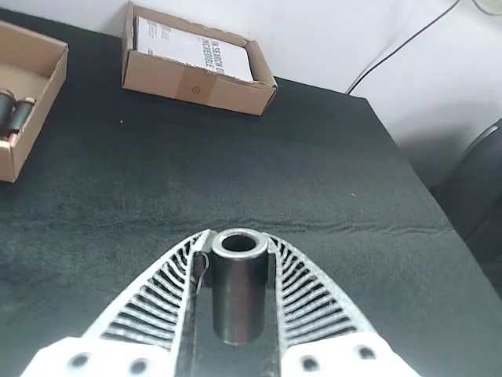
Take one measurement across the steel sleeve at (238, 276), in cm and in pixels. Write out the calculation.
True size ≈ 4.1 cm
Edges: (238, 228), (238, 344)
Size in the image = 344 - 228 = 116 px
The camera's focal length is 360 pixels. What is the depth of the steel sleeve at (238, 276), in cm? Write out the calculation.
Distance = focal length * true size / size in the image = 360 * 4.1 / 116 = 12.7 cm
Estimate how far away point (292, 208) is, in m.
0.413
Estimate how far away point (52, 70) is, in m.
0.382
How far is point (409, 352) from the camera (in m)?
0.346
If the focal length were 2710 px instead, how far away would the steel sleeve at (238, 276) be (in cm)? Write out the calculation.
Distance = focal length * true size / size in the image = 2710 * 4.1 / 116 = 95.8 cm
